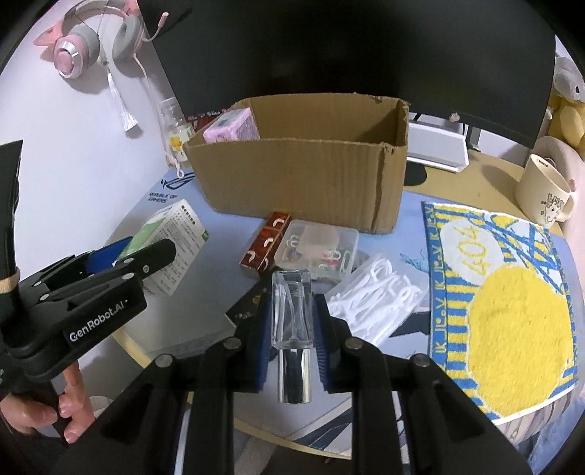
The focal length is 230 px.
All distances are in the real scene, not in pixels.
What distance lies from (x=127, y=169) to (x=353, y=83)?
1.412ft

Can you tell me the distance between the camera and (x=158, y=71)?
33.1 cm

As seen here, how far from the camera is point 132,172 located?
361mm

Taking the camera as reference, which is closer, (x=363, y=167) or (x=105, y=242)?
(x=363, y=167)

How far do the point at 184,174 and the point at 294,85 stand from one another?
0.251 m

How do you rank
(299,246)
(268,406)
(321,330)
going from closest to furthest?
(321,330)
(268,406)
(299,246)

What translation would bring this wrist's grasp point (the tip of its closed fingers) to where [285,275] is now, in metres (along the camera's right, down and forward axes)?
(-0.004, -0.019, -0.010)

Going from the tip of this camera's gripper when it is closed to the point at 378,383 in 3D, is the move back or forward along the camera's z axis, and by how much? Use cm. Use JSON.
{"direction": "back", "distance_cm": 7.7}

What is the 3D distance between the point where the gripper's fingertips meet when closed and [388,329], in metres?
0.073

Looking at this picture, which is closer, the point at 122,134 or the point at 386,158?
the point at 386,158

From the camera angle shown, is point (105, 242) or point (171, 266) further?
point (105, 242)

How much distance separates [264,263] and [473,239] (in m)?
0.232

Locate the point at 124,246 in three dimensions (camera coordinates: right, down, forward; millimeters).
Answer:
(-145, 4, 156)

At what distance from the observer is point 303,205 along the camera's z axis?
0.699 ft

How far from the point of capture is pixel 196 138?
22.6 cm

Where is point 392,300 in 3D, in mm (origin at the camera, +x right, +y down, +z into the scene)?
(76, 43, 152)

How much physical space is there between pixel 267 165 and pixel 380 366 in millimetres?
173

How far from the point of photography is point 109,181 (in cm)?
31.4

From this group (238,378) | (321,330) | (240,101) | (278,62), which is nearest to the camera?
(238,378)

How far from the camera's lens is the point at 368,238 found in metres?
0.222

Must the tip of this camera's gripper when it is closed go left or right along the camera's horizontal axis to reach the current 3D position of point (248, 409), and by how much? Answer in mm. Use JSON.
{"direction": "left", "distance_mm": 34}

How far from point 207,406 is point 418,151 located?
14.27 inches

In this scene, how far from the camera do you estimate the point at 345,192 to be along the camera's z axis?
0.182 meters

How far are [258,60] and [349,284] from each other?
0.300 m

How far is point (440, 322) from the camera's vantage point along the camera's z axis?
0.152m

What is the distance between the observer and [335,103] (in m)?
0.253

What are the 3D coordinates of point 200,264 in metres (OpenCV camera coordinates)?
(-0.100, 0.025, 0.235)
